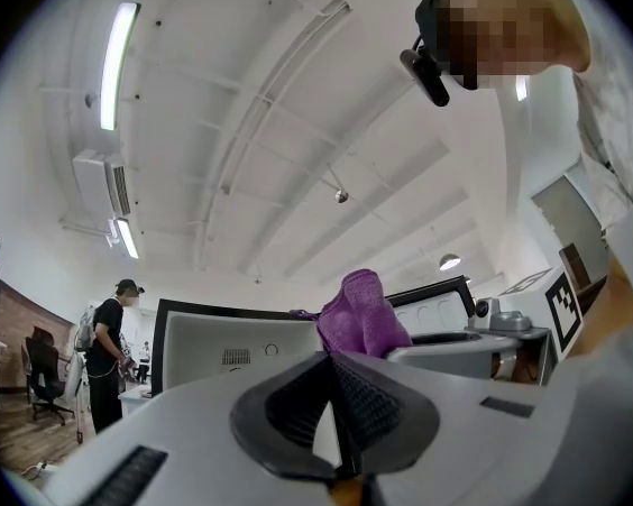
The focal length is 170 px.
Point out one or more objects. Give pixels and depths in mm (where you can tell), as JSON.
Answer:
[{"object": "person", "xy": [107, 347]}, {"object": "cloth", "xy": [361, 315], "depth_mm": 121}]

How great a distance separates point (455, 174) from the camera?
8.681 feet

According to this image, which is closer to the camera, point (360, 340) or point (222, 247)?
point (360, 340)

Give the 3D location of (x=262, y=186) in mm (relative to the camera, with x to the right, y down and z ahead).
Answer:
(-996, -1212, 2960)

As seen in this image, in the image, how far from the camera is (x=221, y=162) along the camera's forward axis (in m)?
2.291

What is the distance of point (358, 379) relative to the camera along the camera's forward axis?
7.0 centimetres

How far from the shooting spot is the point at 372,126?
84.01 inches

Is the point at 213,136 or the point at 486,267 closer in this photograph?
the point at 213,136

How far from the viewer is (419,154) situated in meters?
2.466

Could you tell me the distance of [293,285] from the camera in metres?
5.910

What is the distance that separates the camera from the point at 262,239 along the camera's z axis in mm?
4097

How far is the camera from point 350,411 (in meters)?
0.073

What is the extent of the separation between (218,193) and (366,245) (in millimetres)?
3645

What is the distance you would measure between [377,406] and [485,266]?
7.771 metres

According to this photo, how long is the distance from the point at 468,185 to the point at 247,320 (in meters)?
4.535

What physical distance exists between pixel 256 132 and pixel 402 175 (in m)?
2.560

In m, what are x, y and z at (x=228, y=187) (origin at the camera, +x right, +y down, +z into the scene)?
(-1.543, -1.148, 2.740)

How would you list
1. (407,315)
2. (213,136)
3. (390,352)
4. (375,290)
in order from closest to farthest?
(390,352), (375,290), (407,315), (213,136)
